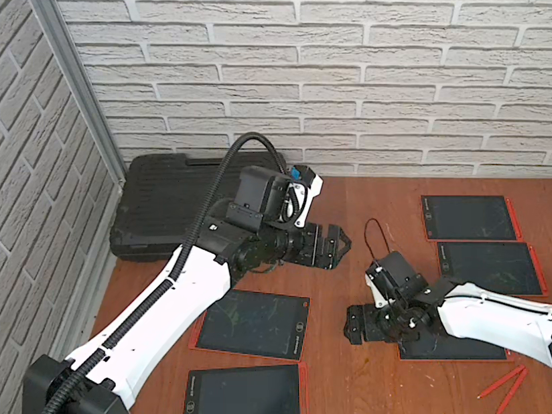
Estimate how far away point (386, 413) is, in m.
0.868
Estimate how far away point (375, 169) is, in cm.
125.2
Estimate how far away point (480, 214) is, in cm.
116.1
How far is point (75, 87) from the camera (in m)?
1.027
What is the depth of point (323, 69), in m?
1.041
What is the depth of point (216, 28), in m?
0.966
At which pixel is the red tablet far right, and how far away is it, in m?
(446, 216), 1.158 m
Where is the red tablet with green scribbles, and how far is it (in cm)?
(516, 265), 107.2 cm
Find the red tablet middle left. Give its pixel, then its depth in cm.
(276, 326), 96.7 cm
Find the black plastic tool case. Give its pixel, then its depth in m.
(163, 198), 1.087 m
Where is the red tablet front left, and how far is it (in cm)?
(237, 405), 135.8 cm
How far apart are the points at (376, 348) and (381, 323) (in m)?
0.149
